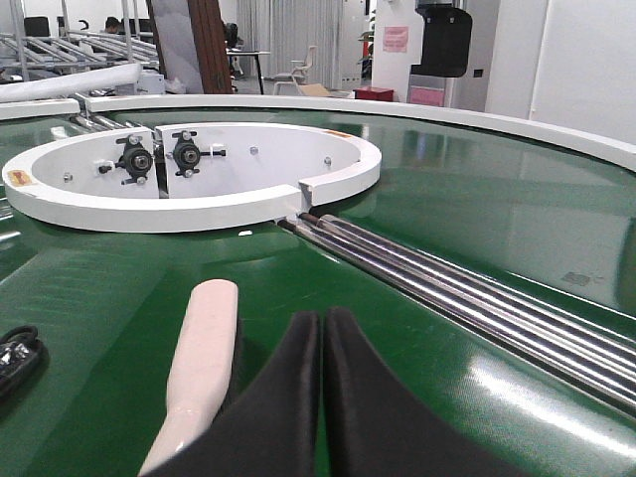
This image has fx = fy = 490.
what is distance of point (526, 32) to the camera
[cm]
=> 331.0 cm
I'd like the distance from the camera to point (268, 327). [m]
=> 0.441 m
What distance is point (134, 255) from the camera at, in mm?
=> 568 mm
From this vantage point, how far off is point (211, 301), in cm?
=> 37.1 cm
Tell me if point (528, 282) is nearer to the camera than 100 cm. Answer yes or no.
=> Yes
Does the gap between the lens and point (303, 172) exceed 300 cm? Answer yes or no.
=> No
